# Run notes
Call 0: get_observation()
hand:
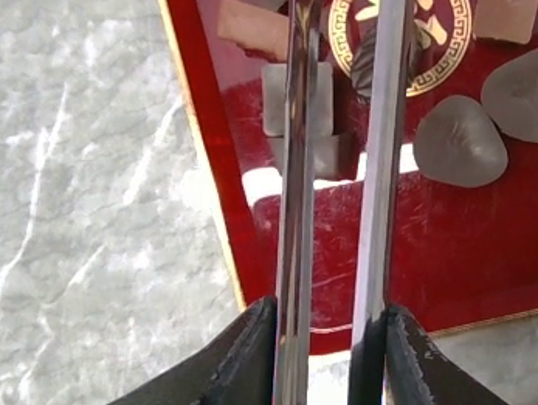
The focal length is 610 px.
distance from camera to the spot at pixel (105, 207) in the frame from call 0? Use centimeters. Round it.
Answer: Approx. 28 cm
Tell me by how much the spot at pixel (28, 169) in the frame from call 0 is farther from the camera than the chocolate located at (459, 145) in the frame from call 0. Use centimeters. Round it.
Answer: Approx. 8 cm
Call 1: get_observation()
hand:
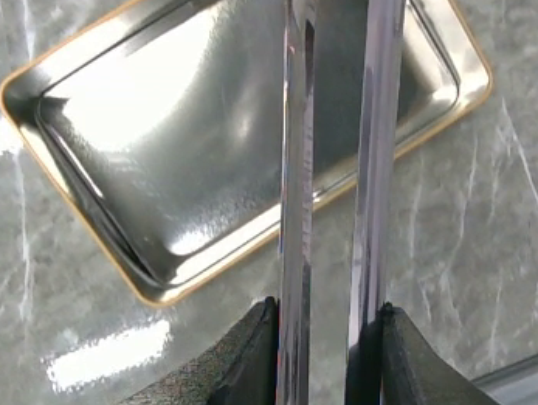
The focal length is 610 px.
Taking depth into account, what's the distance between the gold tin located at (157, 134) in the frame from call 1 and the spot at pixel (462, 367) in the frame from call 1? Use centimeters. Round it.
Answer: Approx. 21 cm
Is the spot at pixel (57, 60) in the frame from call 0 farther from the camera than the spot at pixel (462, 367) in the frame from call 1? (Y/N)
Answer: N
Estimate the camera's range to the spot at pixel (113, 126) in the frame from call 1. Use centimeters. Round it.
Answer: Approx. 32 cm
